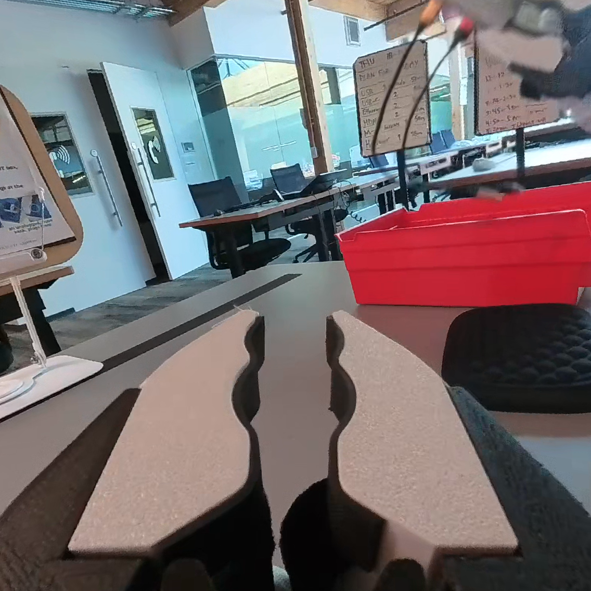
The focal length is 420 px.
[request] Which lies at a shorter distance from the camera: the surface at (x=415, y=222) or the surface at (x=449, y=182)?
[reply] surface at (x=415, y=222)
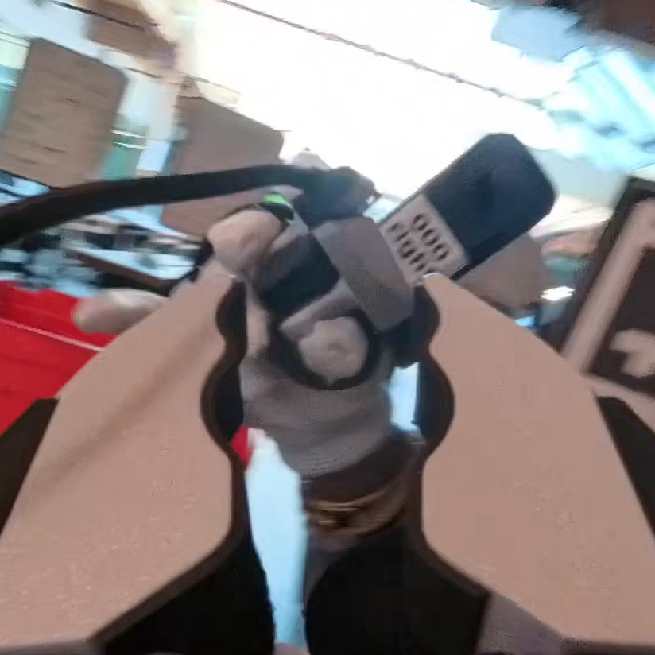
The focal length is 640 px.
[request] Which lies at a shorter distance from the camera: the surface at (x=532, y=574) or the surface at (x=393, y=485)?
[reply] surface at (x=532, y=574)
